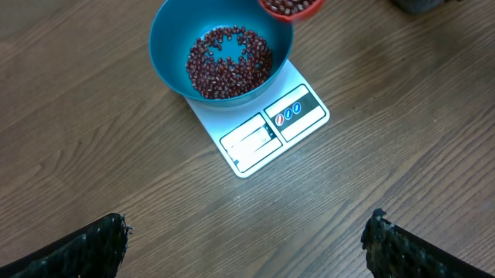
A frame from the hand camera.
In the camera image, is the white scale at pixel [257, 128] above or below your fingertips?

Above

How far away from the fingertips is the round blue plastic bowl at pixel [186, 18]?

12.6in

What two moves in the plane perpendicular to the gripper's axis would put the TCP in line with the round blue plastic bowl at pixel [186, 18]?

Left: 3.3in / up: 2.8in

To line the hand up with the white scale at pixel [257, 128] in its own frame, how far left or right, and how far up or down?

Right: 0.5in / down: 2.6in

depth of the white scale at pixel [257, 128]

13.5in

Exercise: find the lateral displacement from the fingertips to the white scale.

Right: 0.5in

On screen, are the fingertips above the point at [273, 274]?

Yes

